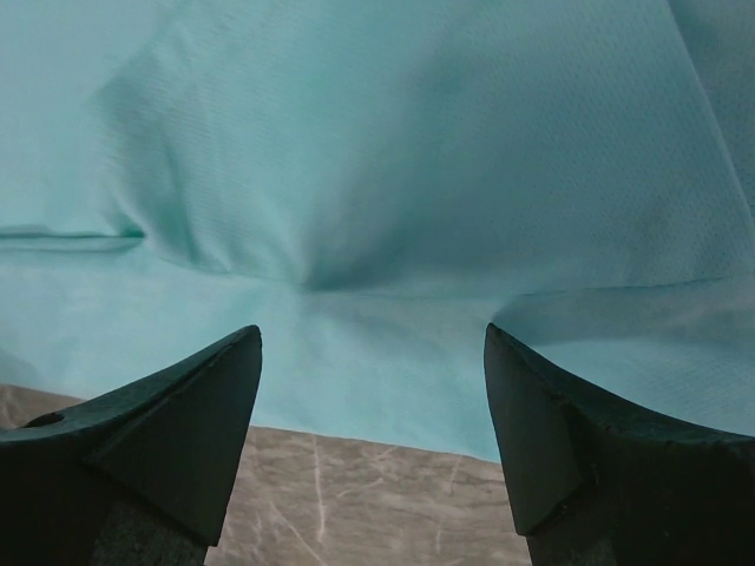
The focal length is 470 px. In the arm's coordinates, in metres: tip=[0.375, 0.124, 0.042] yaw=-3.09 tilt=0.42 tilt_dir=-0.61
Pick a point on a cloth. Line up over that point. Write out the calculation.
Cloth: pixel (362, 179)
Spot straight below the gripper: (395, 293)
Gap right in the image ≈ -0.011 m
Gap up in the image ≈ 0.043 m
Image right, in the arm's axes = (cos(yaw), sin(yaw)) = (cos(-3.09), sin(-3.09)) = (-0.999, -0.052)
Image up, in the arm's axes = (-sin(yaw), cos(yaw)) = (0.052, -0.999)
Move = gap right × image right + gap up × image up = -0.011 × (-0.999, -0.052) + 0.043 × (0.052, -0.999) = (0.013, -0.042) m
New position = tip + move = (0.375, 0.124) + (0.013, -0.042) = (0.388, 0.082) m
Distance to move = √(0.013² + (-0.042)²) = 0.044 m
Lined up before moving (within 0.02 m)? 0.044 ≥ 0.02, so no
